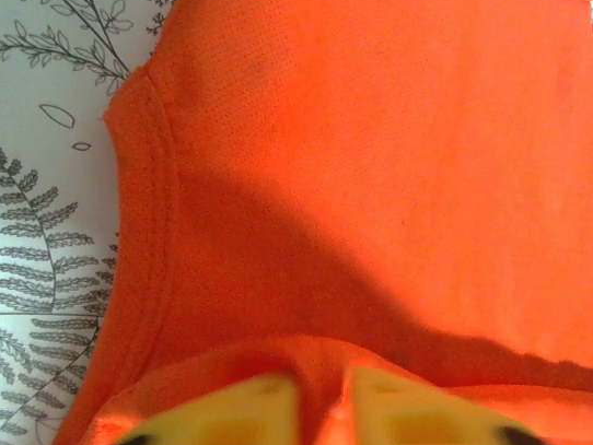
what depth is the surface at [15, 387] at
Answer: 11.9 centimetres
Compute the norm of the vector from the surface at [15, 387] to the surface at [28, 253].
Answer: 3.8 centimetres
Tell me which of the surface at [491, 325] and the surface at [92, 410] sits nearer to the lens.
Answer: the surface at [92, 410]
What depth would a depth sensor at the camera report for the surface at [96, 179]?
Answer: 12.2 centimetres
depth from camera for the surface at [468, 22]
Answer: 17.7 centimetres
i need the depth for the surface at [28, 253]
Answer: 11.6 centimetres
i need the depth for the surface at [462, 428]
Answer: 6.5 centimetres
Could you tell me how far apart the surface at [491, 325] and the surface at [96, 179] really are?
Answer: 20.5 centimetres
